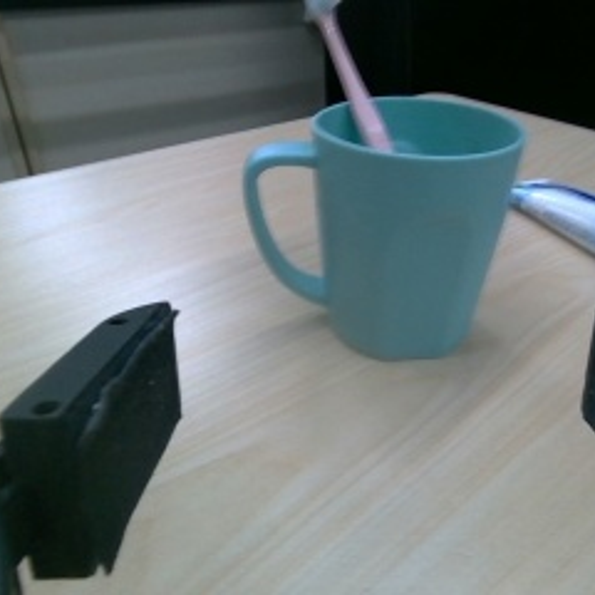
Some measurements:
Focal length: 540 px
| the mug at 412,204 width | 4.3 inches. |
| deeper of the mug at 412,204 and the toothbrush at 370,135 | The toothbrush. |
